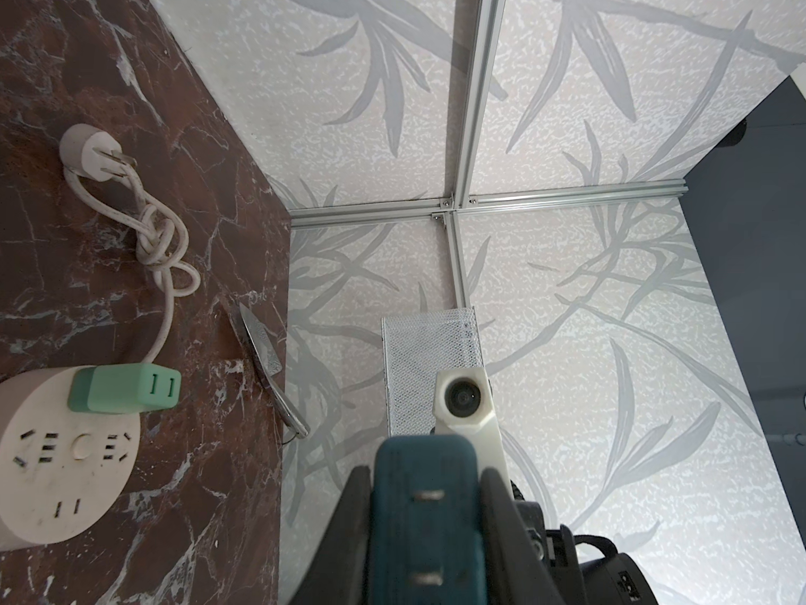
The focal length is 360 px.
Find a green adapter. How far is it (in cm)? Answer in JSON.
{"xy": [124, 390], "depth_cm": 23.5}
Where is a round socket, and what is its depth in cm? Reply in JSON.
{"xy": [39, 464], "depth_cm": 21.2}
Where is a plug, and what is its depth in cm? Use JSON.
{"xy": [426, 524], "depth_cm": 8.2}
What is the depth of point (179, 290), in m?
0.367
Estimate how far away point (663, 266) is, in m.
0.833
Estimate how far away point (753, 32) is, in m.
0.545
